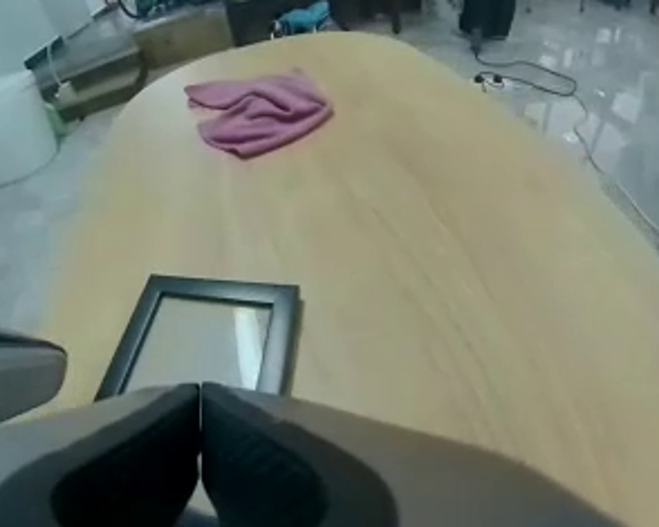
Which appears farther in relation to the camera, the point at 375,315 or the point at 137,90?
the point at 137,90

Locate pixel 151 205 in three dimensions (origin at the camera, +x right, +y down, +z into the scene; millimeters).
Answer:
(-169, -56, 291)

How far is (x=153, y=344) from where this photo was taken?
0.19m

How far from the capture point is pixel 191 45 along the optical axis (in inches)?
72.19

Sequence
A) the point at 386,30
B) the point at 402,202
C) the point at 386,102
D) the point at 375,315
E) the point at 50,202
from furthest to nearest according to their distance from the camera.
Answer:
1. the point at 386,30
2. the point at 50,202
3. the point at 386,102
4. the point at 402,202
5. the point at 375,315

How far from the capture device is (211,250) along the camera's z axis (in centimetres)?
25.3

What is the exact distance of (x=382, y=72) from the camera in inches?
17.34

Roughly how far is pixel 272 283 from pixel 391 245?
0.298ft

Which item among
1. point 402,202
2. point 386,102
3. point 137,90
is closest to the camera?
point 402,202

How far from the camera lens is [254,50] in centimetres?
55.1

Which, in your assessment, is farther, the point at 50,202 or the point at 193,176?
the point at 50,202

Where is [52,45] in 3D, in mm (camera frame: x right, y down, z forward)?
(-2303, -1965, 1918)

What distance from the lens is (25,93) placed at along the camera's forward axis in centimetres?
93.8

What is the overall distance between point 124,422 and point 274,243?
192mm

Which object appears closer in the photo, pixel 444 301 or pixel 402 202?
pixel 444 301

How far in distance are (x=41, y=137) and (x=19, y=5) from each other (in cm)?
177.4

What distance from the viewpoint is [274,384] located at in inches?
7.18

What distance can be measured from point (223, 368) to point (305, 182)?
179 mm

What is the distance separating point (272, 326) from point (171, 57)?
2.37 meters

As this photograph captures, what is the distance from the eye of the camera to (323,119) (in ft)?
1.18

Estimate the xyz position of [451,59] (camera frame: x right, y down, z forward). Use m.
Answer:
(0.635, -0.923, 1.506)

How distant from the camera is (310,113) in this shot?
1.195ft

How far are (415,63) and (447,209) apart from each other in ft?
0.99
